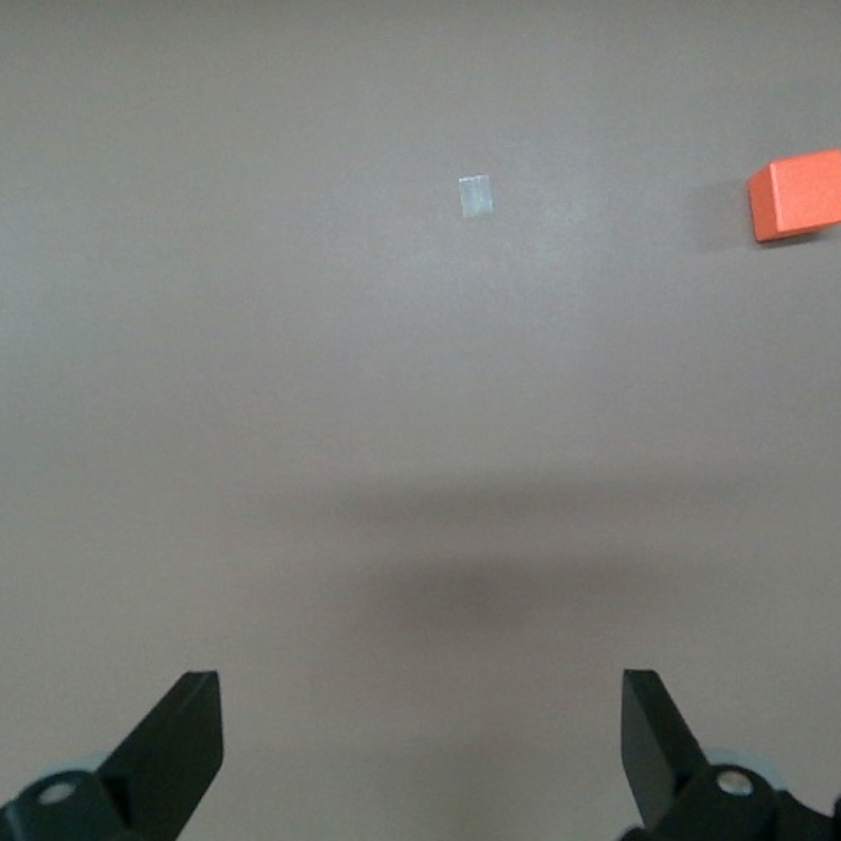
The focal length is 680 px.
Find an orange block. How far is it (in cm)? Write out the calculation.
Pixel: (798, 197)
Edges: (792, 159), (806, 231)
Apparent size = √((806 − 792)² + (231 − 159)²) = 73 px
Real size ≈ 5.1 cm
Distance = focal length × real size ÷ apparent size = 680 × 5.1 ÷ 73 = 47.5 cm
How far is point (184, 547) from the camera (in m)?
0.59
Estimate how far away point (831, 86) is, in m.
0.50
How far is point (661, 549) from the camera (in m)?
0.56
